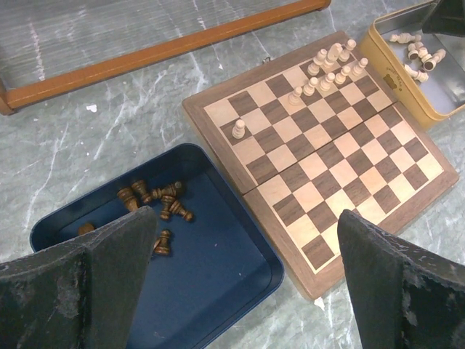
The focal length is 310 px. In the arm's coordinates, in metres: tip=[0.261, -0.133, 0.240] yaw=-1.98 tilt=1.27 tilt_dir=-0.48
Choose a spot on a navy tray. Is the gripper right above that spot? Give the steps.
Navy tray: pixel (208, 283)
Spot straight below the gripper: (209, 263)
Offset right in the image ≈ 0.001 m
Offset up in the image ≈ -0.022 m
Image right, in the arm's axes = (cos(yaw), sin(yaw)) = (cos(-1.98), sin(-1.98)) = (-0.398, -0.917)
Image up, in the arm's axes = (-sin(yaw), cos(yaw)) = (0.917, -0.398)
Move = offset right × image right + offset up × image up = 0.001 × (-0.398, -0.917) + (-0.022) × (0.917, -0.398) = (-0.021, 0.008) m
New position = tip + move = (0.261, -0.133) + (-0.021, 0.008) = (0.240, -0.125) m
Length of the move = √((-0.021)² + 0.008²) = 0.022 m
Lined up (within 0.02 m)? 0.022 ≥ 0.02, so no
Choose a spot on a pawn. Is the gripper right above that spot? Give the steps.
Pawn: pixel (176, 209)
Spot straight below the gripper: (209, 263)
Offset right in the image ≈ -0.042 m
Offset up in the image ≈ 0.057 m
Image right, in the arm's axes = (cos(yaw), sin(yaw)) = (cos(-1.98), sin(-1.98)) = (-0.398, -0.917)
Image up, in the arm's axes = (-sin(yaw), cos(yaw)) = (0.917, -0.398)
Move = offset right × image right + offset up × image up = -0.042 × (-0.398, -0.917) + 0.057 × (0.917, -0.398) = (0.069, 0.016) m
New position = tip + move = (0.261, -0.133) + (0.069, 0.016) = (0.330, -0.117) m
Length of the move = √(0.069² + 0.016²) = 0.071 m
Lined up (within 0.02 m)? 0.071 ≥ 0.02, so no
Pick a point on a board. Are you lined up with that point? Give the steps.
Board: pixel (333, 154)
Spot straight below the gripper: (209, 263)
Offset right in the image ≈ 0.151 m
Offset up in the image ≈ 0.142 m
Image right, in the arm's axes = (cos(yaw), sin(yaw)) = (cos(-1.98), sin(-1.98)) = (-0.398, -0.917)
Image up, in the arm's axes = (-sin(yaw), cos(yaw)) = (0.917, -0.398)
Move = offset right × image right + offset up × image up = 0.151 × (-0.398, -0.917) + 0.142 × (0.917, -0.398) = (0.070, -0.195) m
New position = tip + move = (0.261, -0.133) + (0.070, -0.195) = (0.331, -0.328) m
Length of the move = √(0.070² + (-0.195)²) = 0.207 m
Lined up (within 0.02 m)? 0.207 ≥ 0.02, so no
